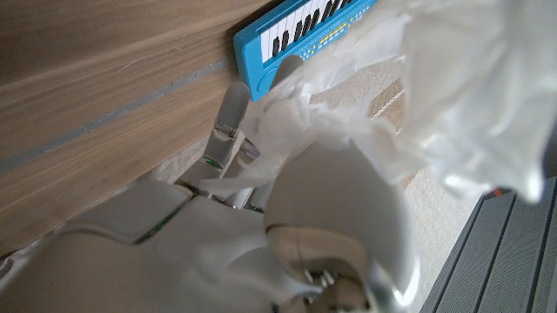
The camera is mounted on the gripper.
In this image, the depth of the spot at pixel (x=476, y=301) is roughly 114 centimeters.
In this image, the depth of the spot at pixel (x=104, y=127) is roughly 26 centimeters.
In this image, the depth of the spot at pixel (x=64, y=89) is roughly 19 centimeters.
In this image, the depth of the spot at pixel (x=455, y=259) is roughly 139 centimeters.
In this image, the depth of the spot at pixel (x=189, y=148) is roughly 52 centimeters.
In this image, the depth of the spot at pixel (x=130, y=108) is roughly 27 centimeters.
